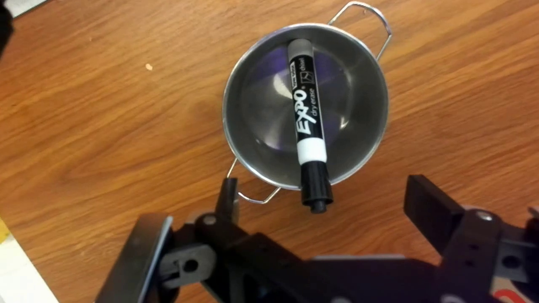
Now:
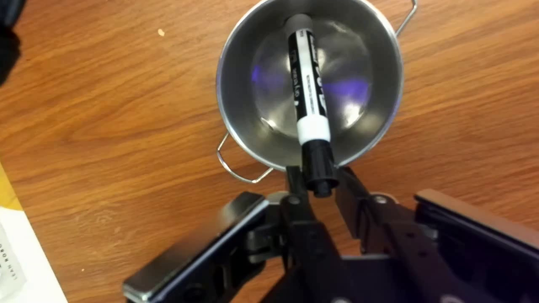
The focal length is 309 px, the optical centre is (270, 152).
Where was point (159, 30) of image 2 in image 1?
[147, 65]
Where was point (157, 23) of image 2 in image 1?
[144, 58]
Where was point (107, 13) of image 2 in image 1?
[92, 53]
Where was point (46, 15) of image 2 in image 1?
[29, 60]
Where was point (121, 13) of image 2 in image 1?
[106, 52]
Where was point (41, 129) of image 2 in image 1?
[35, 172]
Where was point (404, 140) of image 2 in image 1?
[385, 143]
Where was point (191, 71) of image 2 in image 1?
[183, 100]
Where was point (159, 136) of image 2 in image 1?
[157, 165]
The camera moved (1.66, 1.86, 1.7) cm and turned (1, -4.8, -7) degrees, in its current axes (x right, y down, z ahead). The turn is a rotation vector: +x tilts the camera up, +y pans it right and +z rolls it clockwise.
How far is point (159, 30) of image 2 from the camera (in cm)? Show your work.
Same point in image 1: (147, 65)
Lens distortion: small
Without the rotation = (147, 65) rotated by (-1, 4.8, 7) degrees = (187, 61)
Shift in y = 61 - 30 = 31 px
Pixels from centre = 61 - 152 = -91 px
Depth = (focal length × move down - pixels from centre × move ahead) / shift = (309 × 1.86 - (-91) × 1.7) / 31 = (574.74 - (-154.7)) / 31 = 729.44 / 31 = 23.5 cm
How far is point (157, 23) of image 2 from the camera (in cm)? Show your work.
Same point in image 1: (144, 58)
Lens distortion: small
Without the rotation = (144, 58) rotated by (-1, 4.8, 7) degrees = (185, 54)
Shift in y = 54 - 23 = 31 px
Pixels from centre = 54 - 152 = -98 px
Depth = (focal length × move down - pixels from centre × move ahead) / shift = (309 × 1.86 - (-98) × 1.7) / 31 = (574.74 - (-166.6)) / 31 = 741.34 / 31 = 23.9 cm
